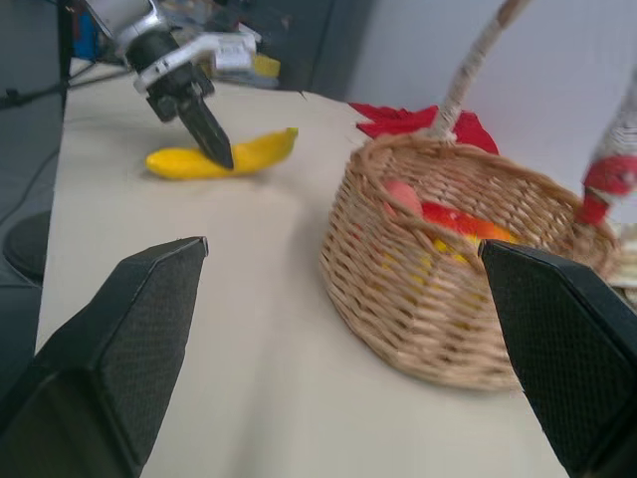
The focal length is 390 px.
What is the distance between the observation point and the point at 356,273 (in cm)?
24.4

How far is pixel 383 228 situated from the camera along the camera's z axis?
0.22 metres

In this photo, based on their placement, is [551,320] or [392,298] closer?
[551,320]

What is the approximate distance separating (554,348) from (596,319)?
0.01 m

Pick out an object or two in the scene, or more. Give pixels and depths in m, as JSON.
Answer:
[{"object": "wicker basket", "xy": [438, 289], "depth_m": 0.208}, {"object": "banana", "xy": [185, 163], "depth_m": 0.367}]

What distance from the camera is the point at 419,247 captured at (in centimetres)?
20.3

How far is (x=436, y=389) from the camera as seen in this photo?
237 mm

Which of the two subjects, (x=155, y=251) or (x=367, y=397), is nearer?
(x=155, y=251)

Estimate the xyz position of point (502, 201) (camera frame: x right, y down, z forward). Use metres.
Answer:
(0.173, -0.034, 0.360)

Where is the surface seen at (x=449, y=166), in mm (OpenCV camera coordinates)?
(125, -66, 362)

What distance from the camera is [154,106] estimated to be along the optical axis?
0.36 metres

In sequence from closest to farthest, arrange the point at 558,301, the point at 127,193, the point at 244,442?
the point at 558,301, the point at 244,442, the point at 127,193

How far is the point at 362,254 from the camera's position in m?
0.24

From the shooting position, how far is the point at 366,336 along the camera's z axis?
245 mm

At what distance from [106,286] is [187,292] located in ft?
0.08

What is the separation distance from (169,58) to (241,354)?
26.1 centimetres

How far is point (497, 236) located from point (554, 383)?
28.1cm

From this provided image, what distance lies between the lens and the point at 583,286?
2.61 inches
